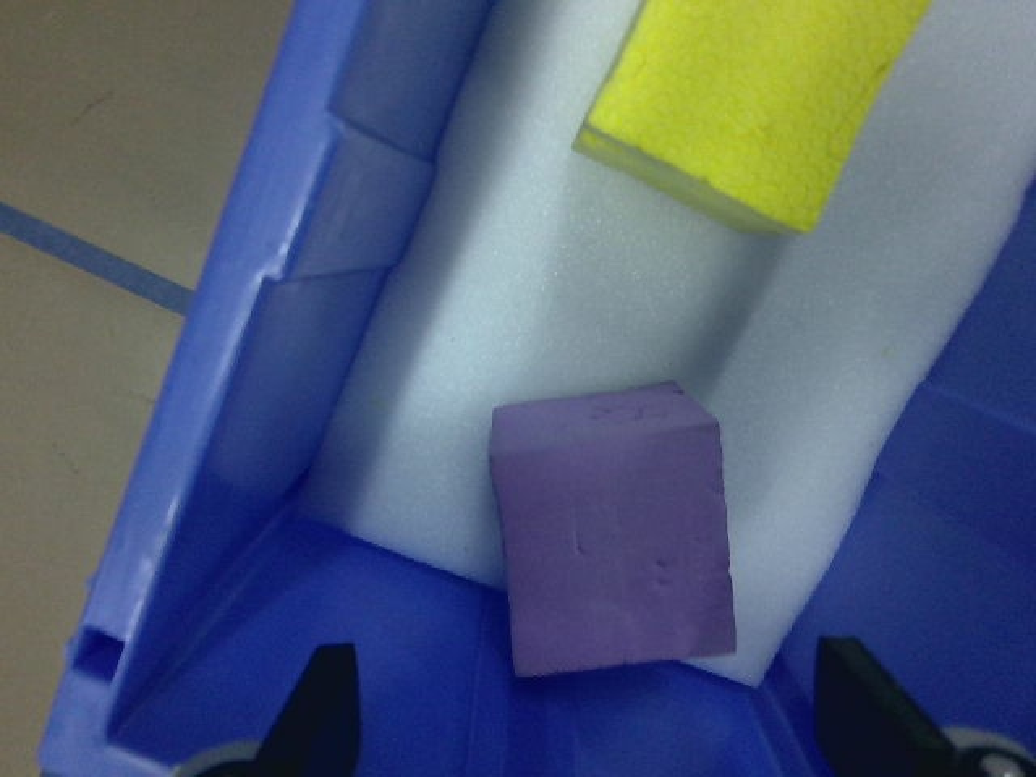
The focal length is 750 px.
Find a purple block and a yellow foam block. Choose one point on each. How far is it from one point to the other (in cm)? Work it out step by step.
Purple block: at (606, 478), depth ≈ 18.6 cm
Yellow foam block: at (732, 104), depth ≈ 16.6 cm
Offset across the image ≈ 8.9 cm
Depth offset = 18.6 - 16.6 = 2.0 cm
Straight-line distance = sqrt(offset across the image^2 + depth offset^2) = sqrt(8.9^2 + 2.0^2) = 9.1 cm
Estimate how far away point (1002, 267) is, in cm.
22.5
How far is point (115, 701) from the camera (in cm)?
14.6
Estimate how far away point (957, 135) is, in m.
0.226
